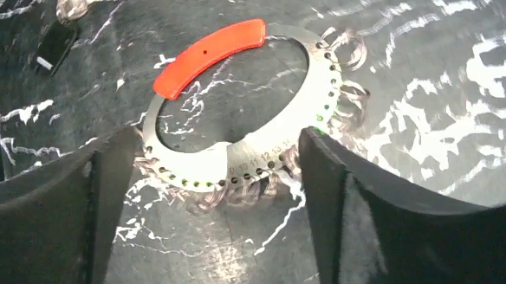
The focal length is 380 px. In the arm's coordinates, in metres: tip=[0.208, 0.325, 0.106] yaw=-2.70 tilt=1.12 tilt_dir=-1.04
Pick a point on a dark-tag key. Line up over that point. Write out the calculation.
Dark-tag key: pixel (61, 35)
Going straight down, the gripper lands at: (246, 149)
Gap right in the image ≈ -0.132 m
Gap up in the image ≈ 0.085 m
Image right, in the arm's axes = (cos(yaw), sin(yaw)) = (cos(-2.70), sin(-2.70)) = (-0.904, -0.427)
Image up, in the arm's axes = (-sin(yaw), cos(yaw)) = (0.427, -0.904)
Move = gap right × image right + gap up × image up = -0.132 × (-0.904, -0.427) + 0.085 × (0.427, -0.904) = (0.156, -0.020) m
Goal = tip + move = (0.208, 0.325) + (0.156, -0.020) = (0.364, 0.305) m
Length of the move = √(0.156² + (-0.020)²) = 0.157 m
Lined up before moving (within 0.02 m)? 0.157 ≥ 0.02, so no
